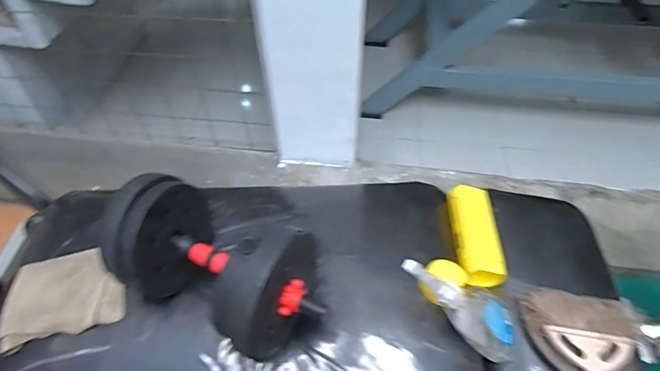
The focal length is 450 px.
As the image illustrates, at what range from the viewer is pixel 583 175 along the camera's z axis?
2.17 metres

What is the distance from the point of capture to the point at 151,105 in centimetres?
215.6

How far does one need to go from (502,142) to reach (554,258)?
1.58 m

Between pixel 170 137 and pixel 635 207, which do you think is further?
pixel 170 137

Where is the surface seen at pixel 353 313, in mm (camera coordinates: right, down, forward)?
(49, 266, 958)

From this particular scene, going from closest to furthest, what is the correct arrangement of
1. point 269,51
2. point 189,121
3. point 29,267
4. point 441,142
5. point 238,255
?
point 238,255, point 29,267, point 269,51, point 189,121, point 441,142

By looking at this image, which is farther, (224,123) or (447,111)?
(447,111)

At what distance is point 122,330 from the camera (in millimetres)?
745

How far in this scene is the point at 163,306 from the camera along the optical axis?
2.496 ft

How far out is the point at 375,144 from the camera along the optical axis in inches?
79.87

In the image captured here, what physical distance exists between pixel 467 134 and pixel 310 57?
3.983 ft

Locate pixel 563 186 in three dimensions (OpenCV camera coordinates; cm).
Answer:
(82.6, 0.0, 164.5)

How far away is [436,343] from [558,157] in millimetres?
1816

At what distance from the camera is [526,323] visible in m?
0.72

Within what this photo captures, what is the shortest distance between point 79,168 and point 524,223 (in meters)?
1.73

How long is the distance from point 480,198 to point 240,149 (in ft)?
3.95

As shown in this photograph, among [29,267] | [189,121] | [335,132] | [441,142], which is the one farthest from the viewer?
[441,142]

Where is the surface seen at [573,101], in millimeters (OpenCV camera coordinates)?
(1227, -428, 2327)

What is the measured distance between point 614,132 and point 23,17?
2657mm

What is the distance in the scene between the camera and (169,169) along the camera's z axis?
1.84m

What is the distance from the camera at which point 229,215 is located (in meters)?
0.85

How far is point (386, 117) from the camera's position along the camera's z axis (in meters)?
2.30
